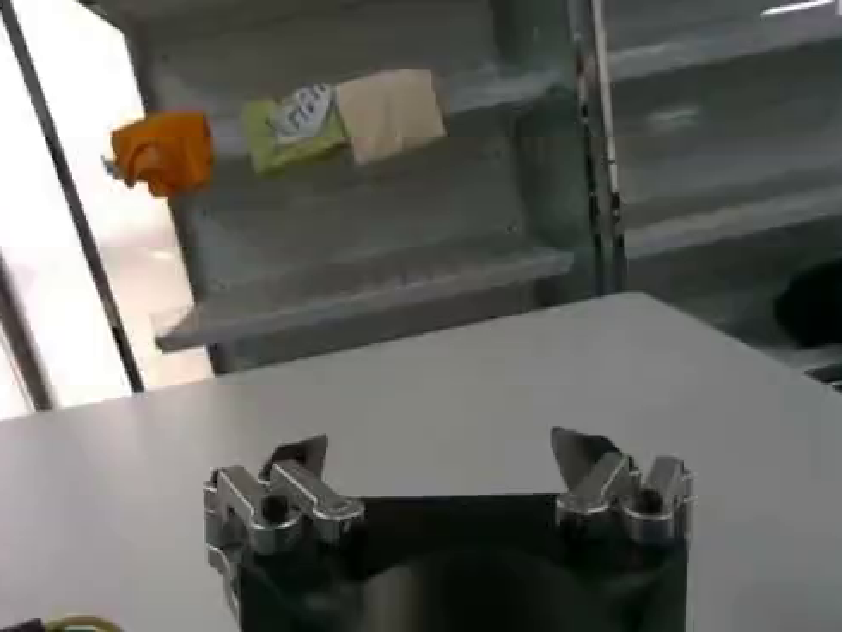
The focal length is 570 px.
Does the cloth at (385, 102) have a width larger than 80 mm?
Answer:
Yes.
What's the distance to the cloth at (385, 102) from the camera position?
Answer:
110.7 cm.
